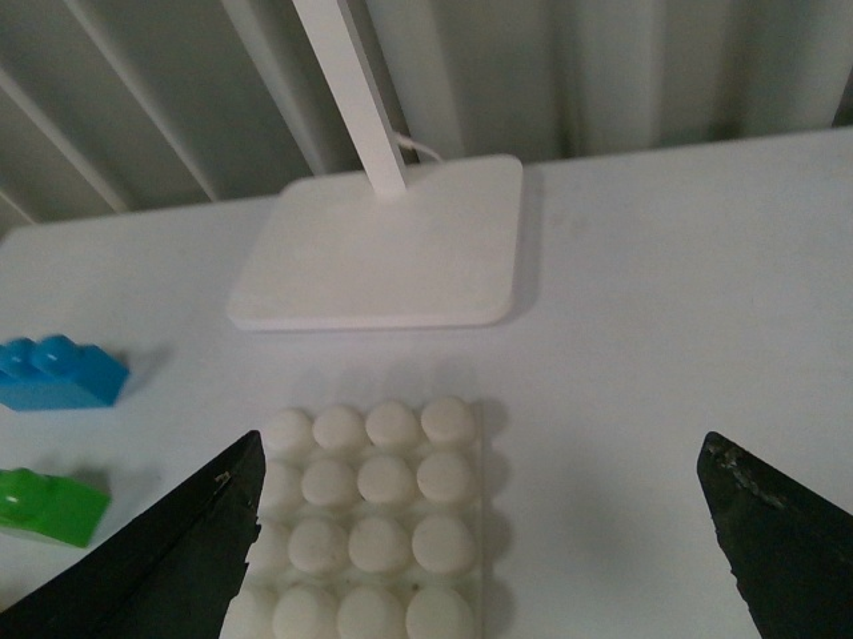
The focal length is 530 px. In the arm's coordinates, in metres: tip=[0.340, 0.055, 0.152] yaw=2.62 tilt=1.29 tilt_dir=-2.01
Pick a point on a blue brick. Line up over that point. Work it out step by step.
Blue brick: at (55, 373)
Where the gripper would land: below the picture
Offset right in the picture ~ -0.308 m
Offset up in the picture ~ 0.169 m
Picture right, in the arm's axes = (cos(yaw), sin(yaw)) = (cos(2.62), sin(2.62)) = (-0.867, 0.498)
Picture up, in the arm's axes = (-sin(yaw), cos(yaw)) = (-0.498, -0.867)
Move = offset right * picture right + offset up * picture up = -0.308 * (-0.867, 0.498) + 0.169 * (-0.498, -0.867) = (0.183, -0.300) m
Goal = tip + move = (0.340, 0.055) + (0.183, -0.300) = (0.523, -0.245) m
Distance to move = sqrt(0.183**2 + (-0.300)**2) = 0.351 m
Lined up before the move (within 0.02 m)? 0.351 >= 0.02, so no
